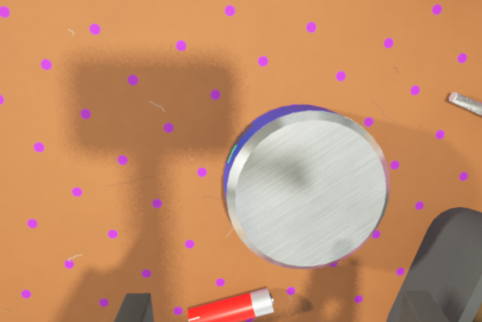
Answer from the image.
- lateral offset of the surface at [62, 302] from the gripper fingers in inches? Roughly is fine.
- left: 5 inches
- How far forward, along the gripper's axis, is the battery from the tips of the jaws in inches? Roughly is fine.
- 3 inches
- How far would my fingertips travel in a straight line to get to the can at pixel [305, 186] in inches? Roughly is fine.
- 3 inches
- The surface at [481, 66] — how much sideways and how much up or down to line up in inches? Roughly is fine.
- right: 5 inches, up: 2 inches
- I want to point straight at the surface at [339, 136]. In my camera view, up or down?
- up
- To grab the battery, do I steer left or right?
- left
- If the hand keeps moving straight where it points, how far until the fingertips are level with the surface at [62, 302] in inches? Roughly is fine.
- 3 inches
